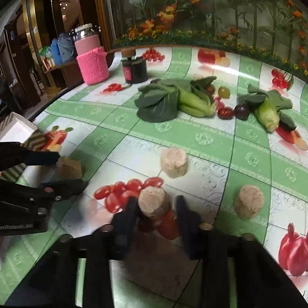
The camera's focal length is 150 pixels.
Input: Looking at this photo, what's the depth of the beige cylinder chunk @ x=153, y=201? [cm]
Output: 11 centimetres
Input: Looking at this photo, what's the depth of point x=251, y=96? [cm]
Output: 19 centimetres
Input: Looking at this photo, what's the depth of point x=95, y=108? [cm]
Output: 26 centimetres
Input: Looking at this photo, what's the depth of point x=99, y=43? [cm]
Output: 29 centimetres
Input: Looking at this photo, what's the depth of point x=40, y=98? [cm]
Output: 274 centimetres
Input: Looking at this photo, what's the depth of point x=139, y=103? [cm]
Output: 24 centimetres
Input: Which is the more distant of point x=184, y=110 and point x=265, y=153?
Output: point x=184, y=110
Input: Tell me how far it is between the beige cylinder chunk @ x=153, y=201 and point x=251, y=96. [cm]
Output: 23 centimetres
